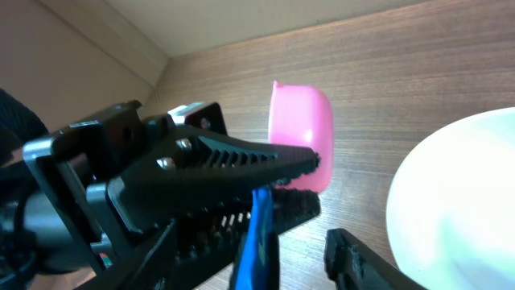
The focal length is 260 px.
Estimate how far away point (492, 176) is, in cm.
22.1
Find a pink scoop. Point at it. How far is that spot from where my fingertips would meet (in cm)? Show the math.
Where the fingertips would meet: pixel (254, 240), depth ≈ 9.5 cm
Pink scoop: pixel (301, 122), depth ≈ 13.0 cm
Forward = object depth − fingertip depth = 13.0 − 9.5 = 3.5 cm
Right of the fingertips ≈ 2.3 cm
Down from the fingertips ≈ -4.6 cm
Straight-line distance = √(forward² + right² + down²) = √(3.5² + 2.3² + (-4.6)²) = 6.2 cm
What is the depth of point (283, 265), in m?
0.331
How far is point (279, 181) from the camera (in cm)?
11.3
